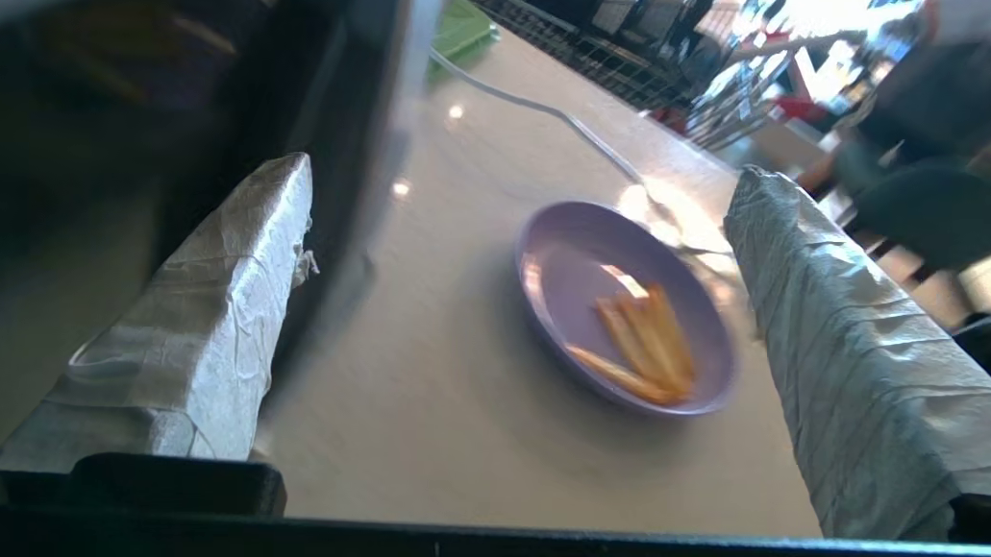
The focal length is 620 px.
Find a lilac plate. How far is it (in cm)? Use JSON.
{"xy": [585, 251], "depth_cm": 52.3}
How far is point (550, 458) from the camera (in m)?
0.370
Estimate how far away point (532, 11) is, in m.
1.202
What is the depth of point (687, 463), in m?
0.419
